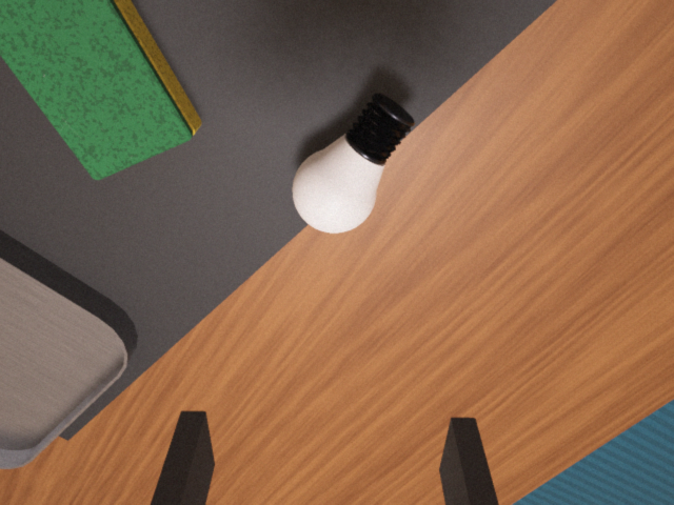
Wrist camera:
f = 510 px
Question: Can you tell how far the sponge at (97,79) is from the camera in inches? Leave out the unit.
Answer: 9.6

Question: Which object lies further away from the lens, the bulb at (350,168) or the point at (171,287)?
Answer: point at (171,287)

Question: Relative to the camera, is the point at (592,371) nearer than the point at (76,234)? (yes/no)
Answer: No

